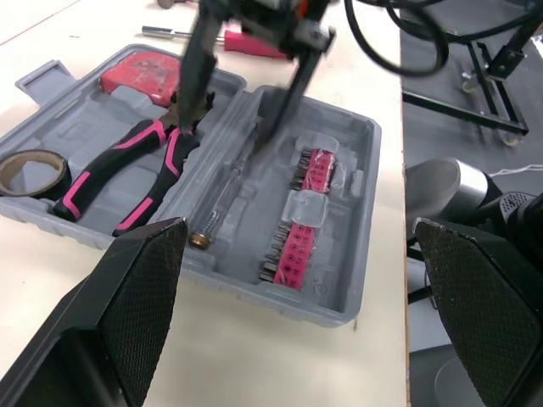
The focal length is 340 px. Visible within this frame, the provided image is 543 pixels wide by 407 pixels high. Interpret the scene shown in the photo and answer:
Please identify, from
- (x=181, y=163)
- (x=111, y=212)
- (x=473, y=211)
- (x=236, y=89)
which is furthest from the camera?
(x=473, y=211)

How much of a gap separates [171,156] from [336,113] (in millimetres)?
153

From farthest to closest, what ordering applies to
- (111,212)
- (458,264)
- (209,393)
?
(111,212) > (209,393) > (458,264)

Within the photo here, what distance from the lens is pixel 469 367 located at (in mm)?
75

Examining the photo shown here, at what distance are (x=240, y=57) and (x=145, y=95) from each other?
136 millimetres

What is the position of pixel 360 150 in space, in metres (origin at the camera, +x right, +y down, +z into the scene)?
(0.075, -0.043, 0.282)

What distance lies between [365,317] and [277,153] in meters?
0.136

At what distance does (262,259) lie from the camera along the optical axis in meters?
0.205

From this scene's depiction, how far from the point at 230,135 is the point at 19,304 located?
0.552 ft

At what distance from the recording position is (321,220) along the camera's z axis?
218 millimetres

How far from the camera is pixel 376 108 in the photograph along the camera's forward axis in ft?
1.142

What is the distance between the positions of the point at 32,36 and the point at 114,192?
9.70 inches

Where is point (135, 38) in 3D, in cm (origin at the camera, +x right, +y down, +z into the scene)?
(-14.9, -17.7, 35.8)

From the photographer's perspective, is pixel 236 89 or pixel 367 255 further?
pixel 236 89

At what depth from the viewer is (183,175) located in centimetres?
22.4

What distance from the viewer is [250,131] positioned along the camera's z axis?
268mm

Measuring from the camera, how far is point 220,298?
7.33 inches

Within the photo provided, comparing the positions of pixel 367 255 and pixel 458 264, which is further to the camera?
pixel 367 255

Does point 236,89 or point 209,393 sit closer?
point 209,393

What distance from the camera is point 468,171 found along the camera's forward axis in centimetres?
36.4

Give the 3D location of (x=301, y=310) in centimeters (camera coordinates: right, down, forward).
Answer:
(1.5, 5.8, 17.5)

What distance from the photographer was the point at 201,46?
191 mm

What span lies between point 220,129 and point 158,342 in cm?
20.3
